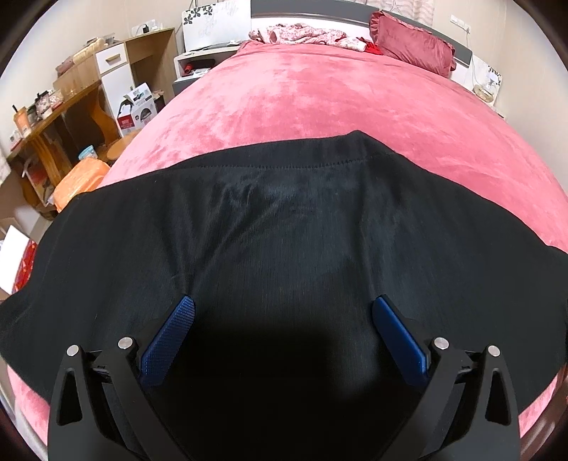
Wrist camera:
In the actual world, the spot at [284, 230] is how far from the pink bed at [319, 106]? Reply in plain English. Best guess: 222 mm.
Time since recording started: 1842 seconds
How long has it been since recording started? It has been 1842 seconds since recording started.
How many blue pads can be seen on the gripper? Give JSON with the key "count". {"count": 2}
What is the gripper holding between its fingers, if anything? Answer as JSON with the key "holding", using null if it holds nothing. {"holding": null}
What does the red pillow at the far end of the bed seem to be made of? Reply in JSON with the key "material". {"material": "fabric"}
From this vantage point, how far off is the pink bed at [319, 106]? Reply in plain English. Somewhere near 258 mm.
